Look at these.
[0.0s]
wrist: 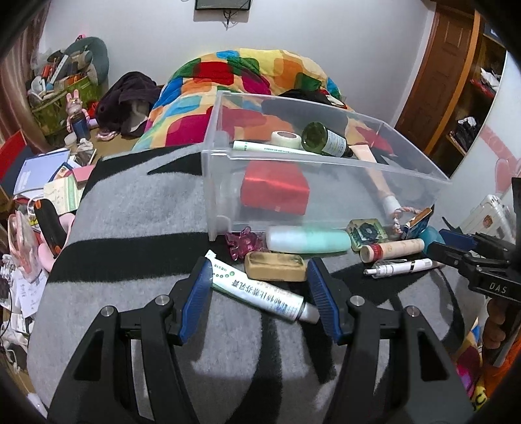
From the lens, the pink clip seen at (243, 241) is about 0.142 meters away.
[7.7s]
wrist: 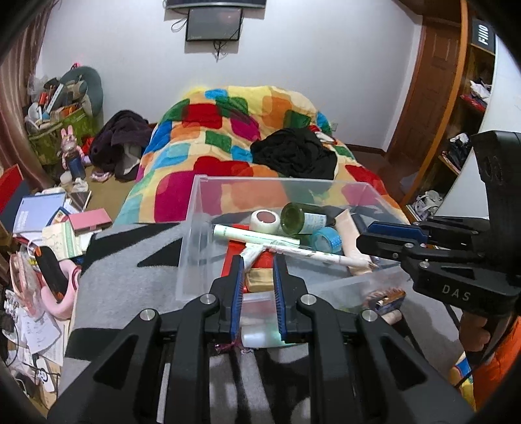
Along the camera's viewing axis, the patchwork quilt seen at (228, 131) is 0.701 meters out.
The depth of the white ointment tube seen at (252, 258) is 0.200 meters.
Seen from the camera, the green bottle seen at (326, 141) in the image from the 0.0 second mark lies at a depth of 0.216 meters.
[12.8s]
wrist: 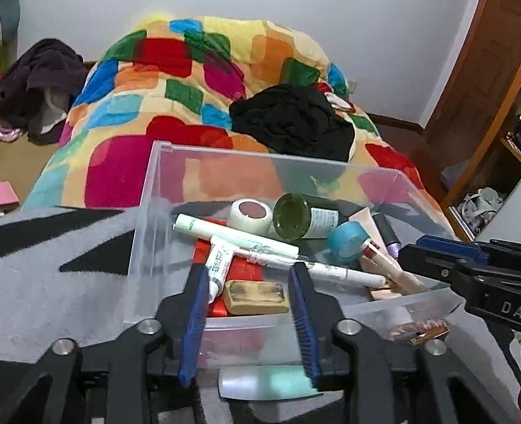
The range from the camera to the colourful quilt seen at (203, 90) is 0.682 meters.
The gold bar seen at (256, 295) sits 0.177 meters from the camera.
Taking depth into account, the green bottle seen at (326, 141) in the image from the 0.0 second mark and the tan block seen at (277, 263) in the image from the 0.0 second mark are 0.162 meters apart.
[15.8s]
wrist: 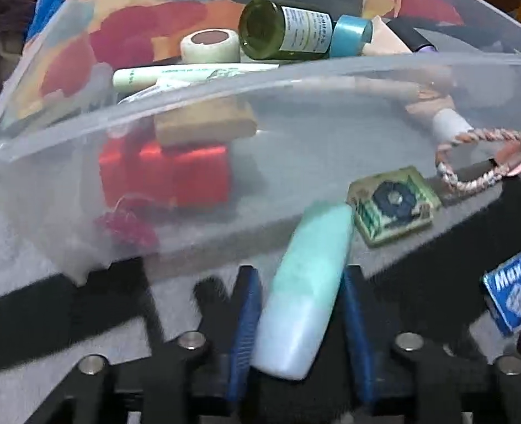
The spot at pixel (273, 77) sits 0.086 meters from the camera.
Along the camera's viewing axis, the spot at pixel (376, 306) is 0.092 meters out.
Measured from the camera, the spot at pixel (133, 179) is 0.100 meters away.
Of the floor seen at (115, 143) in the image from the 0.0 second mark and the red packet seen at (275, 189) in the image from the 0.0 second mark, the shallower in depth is the red packet.
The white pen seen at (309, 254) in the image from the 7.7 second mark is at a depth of 0.224 meters.
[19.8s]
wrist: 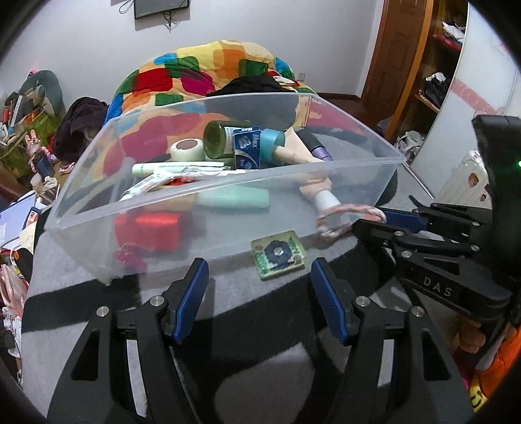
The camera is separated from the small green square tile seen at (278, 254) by 0.135 meters.
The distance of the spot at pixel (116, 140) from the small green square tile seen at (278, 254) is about 0.210 meters.
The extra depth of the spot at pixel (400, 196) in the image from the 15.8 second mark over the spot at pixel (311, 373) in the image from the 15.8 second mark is 0.027 meters.
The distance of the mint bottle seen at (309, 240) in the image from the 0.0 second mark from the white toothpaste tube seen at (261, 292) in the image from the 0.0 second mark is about 0.055 meters.
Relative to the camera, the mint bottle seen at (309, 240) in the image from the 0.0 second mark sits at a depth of 0.145 meters.
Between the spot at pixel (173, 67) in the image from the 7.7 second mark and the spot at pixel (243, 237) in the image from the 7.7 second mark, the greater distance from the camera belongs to the spot at pixel (173, 67) in the image from the 7.7 second mark.
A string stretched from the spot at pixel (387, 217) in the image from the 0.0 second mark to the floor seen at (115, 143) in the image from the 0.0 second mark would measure 0.919 meters.
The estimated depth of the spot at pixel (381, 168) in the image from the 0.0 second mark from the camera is 0.123 meters.
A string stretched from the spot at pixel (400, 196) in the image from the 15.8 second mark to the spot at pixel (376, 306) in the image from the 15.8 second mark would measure 0.059 meters.
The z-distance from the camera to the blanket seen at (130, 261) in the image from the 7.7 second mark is 0.197 meters.
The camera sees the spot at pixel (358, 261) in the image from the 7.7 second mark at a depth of 0.221 meters.
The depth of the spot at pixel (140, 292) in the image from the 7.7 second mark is 0.170 meters.
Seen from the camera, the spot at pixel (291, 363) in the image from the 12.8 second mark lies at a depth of 0.177 meters.
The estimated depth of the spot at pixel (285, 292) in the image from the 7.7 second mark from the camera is 0.083 meters.
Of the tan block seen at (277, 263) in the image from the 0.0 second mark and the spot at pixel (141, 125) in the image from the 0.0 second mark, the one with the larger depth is the spot at pixel (141, 125) in the image from the 0.0 second mark.
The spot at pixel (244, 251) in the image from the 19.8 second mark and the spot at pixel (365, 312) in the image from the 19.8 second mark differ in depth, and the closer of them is the spot at pixel (365, 312) in the image from the 19.8 second mark.
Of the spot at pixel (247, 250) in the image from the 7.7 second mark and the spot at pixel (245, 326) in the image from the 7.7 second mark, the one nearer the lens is the spot at pixel (245, 326) in the image from the 7.7 second mark.
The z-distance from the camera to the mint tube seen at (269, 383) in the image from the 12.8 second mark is 0.158 meters.
